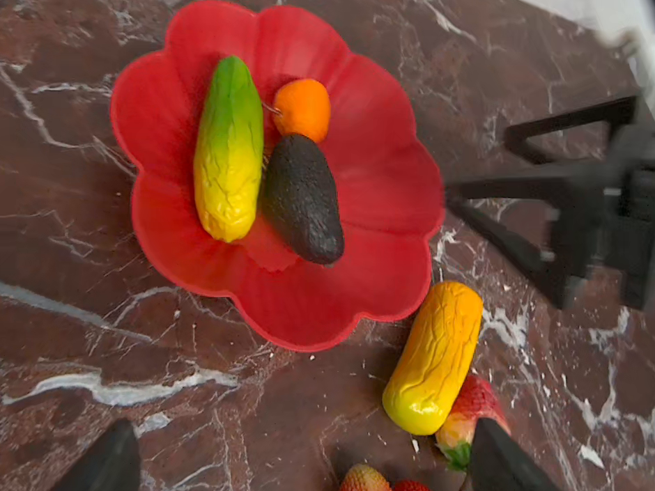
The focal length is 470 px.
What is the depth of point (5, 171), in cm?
28.8
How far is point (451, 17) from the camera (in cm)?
59.7
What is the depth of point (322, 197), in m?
0.328
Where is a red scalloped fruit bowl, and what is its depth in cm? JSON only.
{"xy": [303, 304], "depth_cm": 31.6}
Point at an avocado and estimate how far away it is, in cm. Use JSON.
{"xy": [299, 193], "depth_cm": 32.3}
